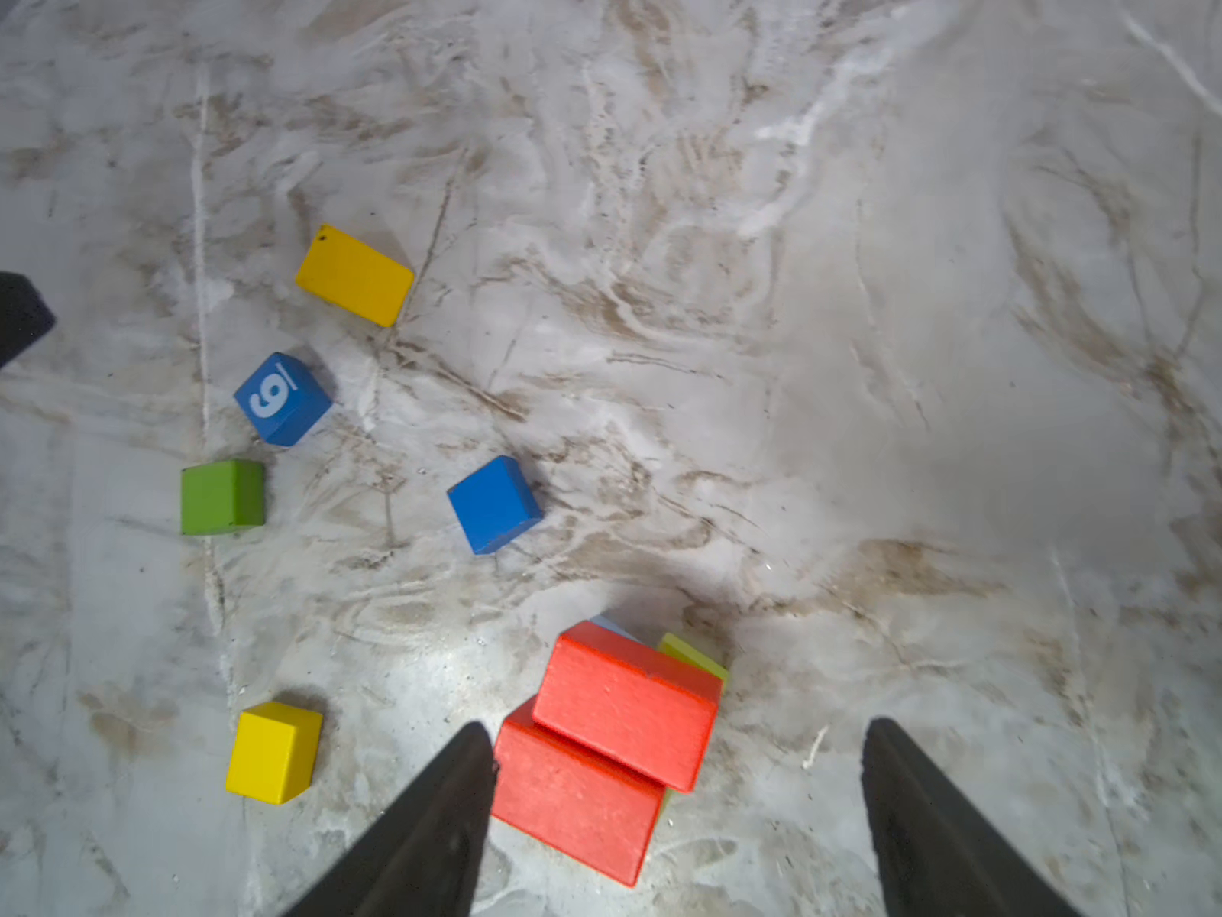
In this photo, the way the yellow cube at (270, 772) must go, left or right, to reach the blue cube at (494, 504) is right.
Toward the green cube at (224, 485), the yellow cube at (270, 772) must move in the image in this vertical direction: up.
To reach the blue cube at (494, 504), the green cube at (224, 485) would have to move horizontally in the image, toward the right.
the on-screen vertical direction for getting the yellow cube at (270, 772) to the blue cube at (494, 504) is up
